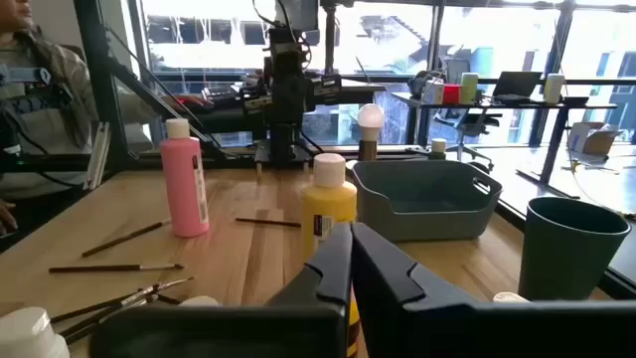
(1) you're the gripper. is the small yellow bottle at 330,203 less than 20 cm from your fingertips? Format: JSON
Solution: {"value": true}
